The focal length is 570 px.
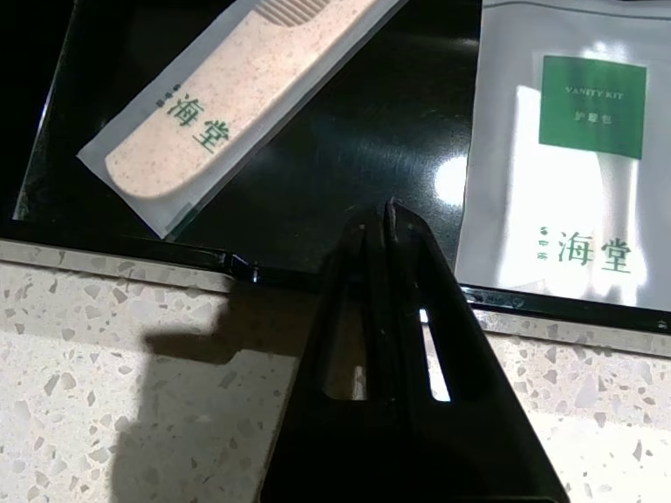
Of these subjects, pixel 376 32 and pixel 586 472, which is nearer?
pixel 586 472

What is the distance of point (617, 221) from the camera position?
0.150m

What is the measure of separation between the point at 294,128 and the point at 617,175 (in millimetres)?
91

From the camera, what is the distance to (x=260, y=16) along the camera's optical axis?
172 millimetres

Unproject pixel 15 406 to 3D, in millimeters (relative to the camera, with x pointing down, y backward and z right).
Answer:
(44, -159, -90)

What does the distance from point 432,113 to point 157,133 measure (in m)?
0.081

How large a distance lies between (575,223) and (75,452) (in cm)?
14.9

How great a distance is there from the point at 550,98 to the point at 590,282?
0.053m

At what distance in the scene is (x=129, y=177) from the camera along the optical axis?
0.165 m

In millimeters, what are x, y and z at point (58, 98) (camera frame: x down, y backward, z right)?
(-47, -174, -85)

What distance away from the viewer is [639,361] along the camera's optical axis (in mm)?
161

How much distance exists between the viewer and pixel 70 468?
15.5 centimetres

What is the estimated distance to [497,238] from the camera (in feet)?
0.498

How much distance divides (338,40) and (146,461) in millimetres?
133

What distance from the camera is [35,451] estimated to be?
0.156 m

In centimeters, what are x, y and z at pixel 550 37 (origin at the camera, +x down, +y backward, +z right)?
(-6.3, -16.6, 6.3)

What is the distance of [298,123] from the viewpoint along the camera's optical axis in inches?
6.66

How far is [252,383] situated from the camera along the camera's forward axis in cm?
16.0
